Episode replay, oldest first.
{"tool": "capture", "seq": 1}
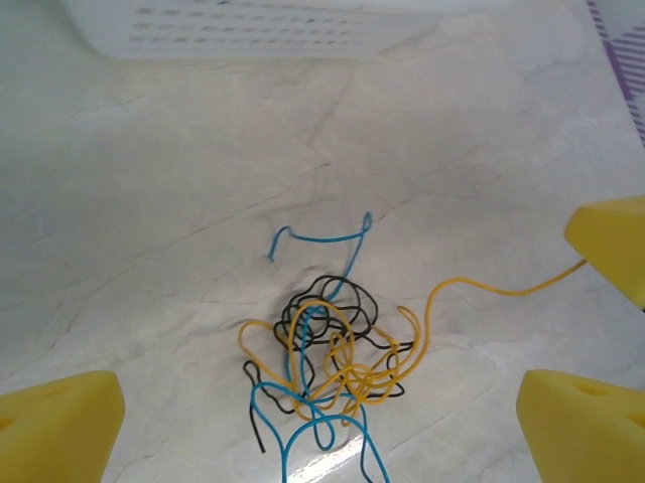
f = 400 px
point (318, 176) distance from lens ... 26.1 centimeters.
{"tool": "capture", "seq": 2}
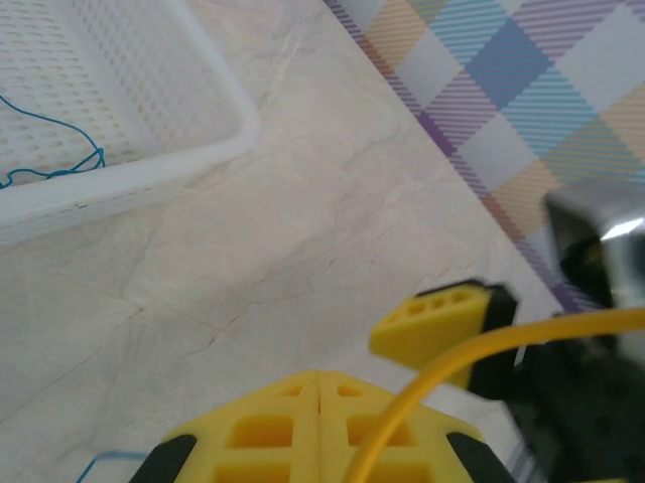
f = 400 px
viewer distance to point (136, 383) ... 25.2 centimeters.
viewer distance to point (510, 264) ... 53.1 centimeters.
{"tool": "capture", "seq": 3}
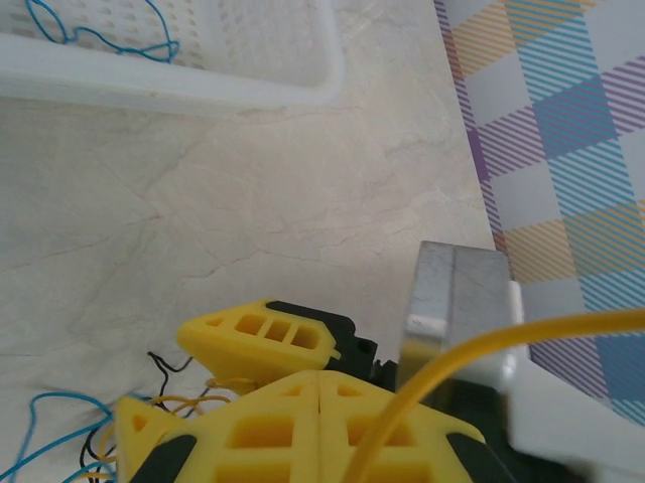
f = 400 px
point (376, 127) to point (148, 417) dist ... 39.3 centimeters.
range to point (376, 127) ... 44.8 centimeters.
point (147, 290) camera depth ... 25.6 centimeters.
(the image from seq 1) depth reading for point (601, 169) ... 43.7 centimeters.
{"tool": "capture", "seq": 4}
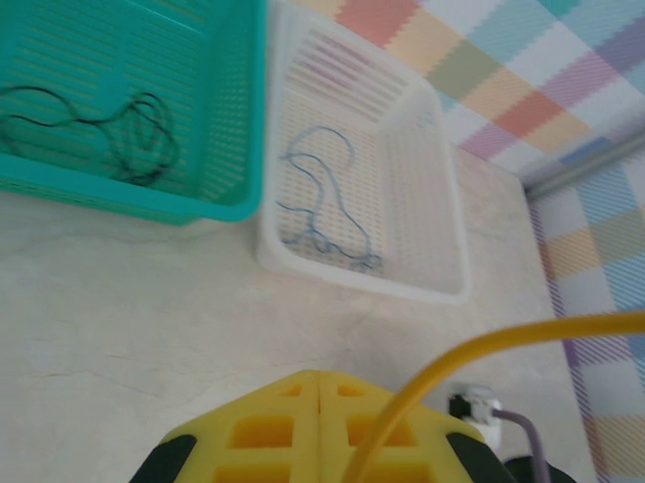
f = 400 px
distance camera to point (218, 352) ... 37.4 centimeters.
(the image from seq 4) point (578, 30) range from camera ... 55.0 centimeters.
